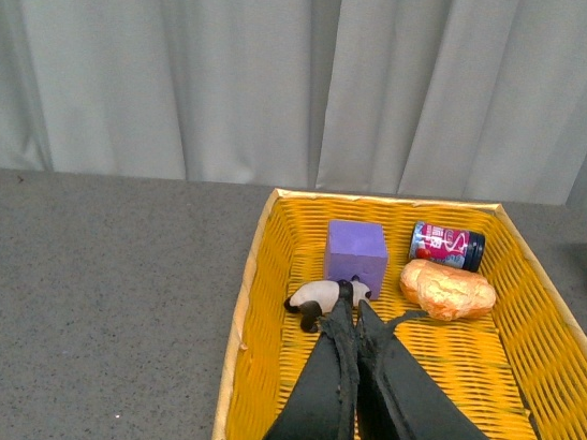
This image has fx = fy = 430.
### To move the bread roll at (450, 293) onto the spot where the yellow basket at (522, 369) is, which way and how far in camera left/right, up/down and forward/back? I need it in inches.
right by 2.4 / down by 2.7 / back by 0.8

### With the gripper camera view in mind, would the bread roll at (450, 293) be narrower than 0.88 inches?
no

